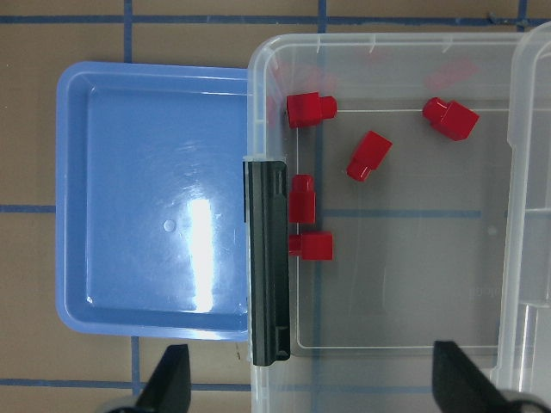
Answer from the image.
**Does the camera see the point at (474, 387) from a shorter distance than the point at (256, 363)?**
yes

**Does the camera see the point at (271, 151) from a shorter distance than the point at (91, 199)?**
yes

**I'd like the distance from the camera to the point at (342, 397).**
527 mm

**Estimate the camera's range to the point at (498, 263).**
505 mm

